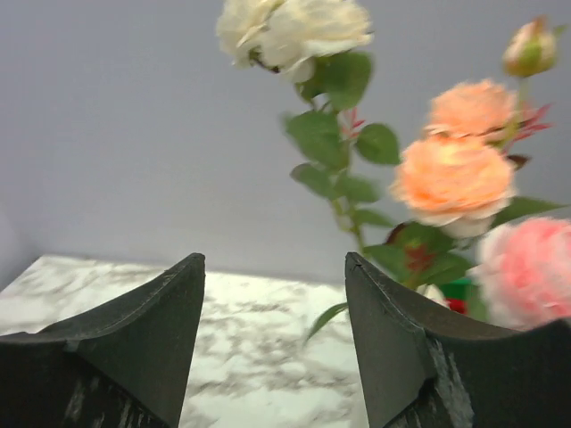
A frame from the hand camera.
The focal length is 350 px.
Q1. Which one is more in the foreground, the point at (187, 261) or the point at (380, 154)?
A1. point at (187, 261)

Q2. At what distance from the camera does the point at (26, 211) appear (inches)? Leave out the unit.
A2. 28.9

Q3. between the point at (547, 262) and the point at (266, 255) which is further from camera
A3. point at (266, 255)

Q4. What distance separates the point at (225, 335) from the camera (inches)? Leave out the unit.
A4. 23.6

